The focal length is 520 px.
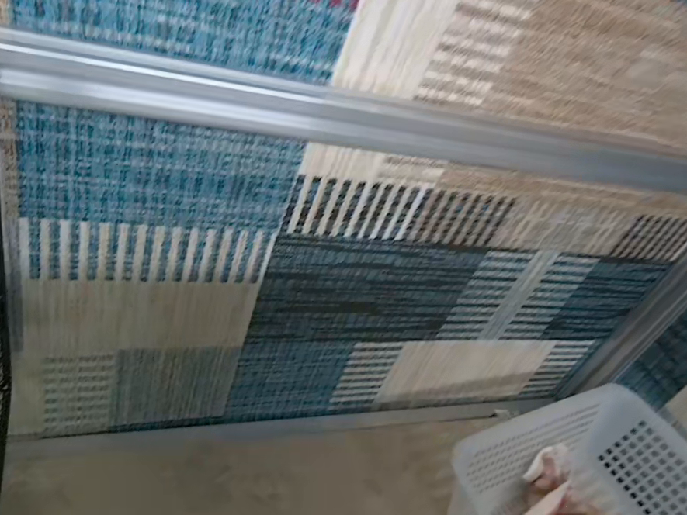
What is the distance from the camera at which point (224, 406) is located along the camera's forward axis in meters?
0.604

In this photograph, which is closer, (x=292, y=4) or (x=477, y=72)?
(x=292, y=4)

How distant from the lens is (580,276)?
2.274 ft

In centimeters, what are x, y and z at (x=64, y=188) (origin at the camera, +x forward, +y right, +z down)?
(37.2, -21.2, -4.9)

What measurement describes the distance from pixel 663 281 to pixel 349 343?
1.457 ft

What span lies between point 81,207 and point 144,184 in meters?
0.052

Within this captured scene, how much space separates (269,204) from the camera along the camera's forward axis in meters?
0.452

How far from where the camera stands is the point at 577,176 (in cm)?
51.5

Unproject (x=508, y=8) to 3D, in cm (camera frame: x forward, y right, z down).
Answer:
(40.5, 11.8, -17.2)

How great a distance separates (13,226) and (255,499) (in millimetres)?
349

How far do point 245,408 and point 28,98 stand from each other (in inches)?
16.81

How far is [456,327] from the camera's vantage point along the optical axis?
67.6 cm

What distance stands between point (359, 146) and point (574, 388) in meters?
0.632

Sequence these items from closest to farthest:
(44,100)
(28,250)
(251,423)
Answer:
1. (44,100)
2. (28,250)
3. (251,423)

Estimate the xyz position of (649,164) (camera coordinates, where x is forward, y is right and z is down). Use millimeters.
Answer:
(549, 291, -84)

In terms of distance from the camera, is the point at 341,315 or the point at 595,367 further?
the point at 595,367

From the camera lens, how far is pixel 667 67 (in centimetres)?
50.4

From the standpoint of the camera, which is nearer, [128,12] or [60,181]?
[128,12]

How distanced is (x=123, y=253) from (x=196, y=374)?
0.178 meters

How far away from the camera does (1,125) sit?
32.8 centimetres

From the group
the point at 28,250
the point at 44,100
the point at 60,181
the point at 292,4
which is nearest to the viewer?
the point at 44,100

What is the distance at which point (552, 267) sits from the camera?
0.661m

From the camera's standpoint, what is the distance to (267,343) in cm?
56.5
